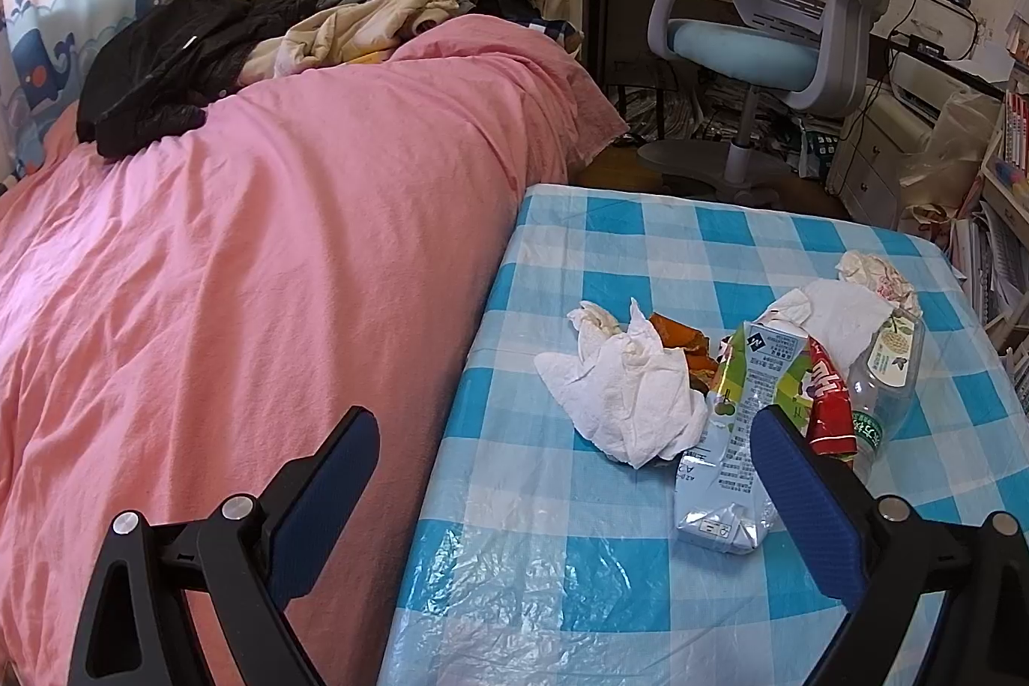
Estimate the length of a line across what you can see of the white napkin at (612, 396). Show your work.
Real size ≈ 7.1 cm
Edge pixels: (577, 431), (664, 348)
Size in the image = √((664 − 577)² + (431 − 348)²) = 120 px
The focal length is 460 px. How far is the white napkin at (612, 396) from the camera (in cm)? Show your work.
Distance = focal length × real size ÷ size in the image = 460 × 7.1 ÷ 120 = 27.2 cm
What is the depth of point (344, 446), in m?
0.09
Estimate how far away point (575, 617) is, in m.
0.19
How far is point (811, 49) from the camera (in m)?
0.61
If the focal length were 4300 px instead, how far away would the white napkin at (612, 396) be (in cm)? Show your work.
Distance = focal length × real size ÷ size in the image = 4300 × 7.1 ÷ 120 = 254.4 cm
